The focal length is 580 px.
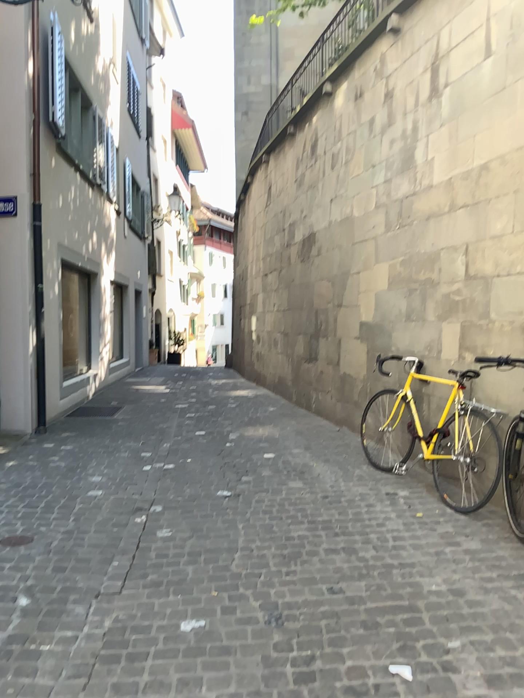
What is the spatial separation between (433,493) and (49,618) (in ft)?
8.77

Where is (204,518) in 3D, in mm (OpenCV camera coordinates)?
(-380, 1115, 3791)

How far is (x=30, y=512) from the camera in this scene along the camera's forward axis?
3.80 m

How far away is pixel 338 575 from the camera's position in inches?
115

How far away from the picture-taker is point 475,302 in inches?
162

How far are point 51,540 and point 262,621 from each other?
1510mm

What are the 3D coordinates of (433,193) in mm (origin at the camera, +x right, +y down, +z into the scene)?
(1397, -1255, 4762)

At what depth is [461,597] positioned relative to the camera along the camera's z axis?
2.68 meters

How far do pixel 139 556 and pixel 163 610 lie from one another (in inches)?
24.9

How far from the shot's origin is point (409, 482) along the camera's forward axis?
14.4 ft

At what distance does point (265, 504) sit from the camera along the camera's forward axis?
403cm

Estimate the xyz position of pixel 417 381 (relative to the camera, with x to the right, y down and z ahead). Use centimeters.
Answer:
(124, 28, 468)

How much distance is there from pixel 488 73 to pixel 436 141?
28.2 inches

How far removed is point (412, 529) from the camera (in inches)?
138

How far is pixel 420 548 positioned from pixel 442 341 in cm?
183

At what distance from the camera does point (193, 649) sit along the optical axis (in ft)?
7.60

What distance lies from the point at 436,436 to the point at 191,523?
1.86m

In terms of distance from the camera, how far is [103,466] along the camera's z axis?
498cm
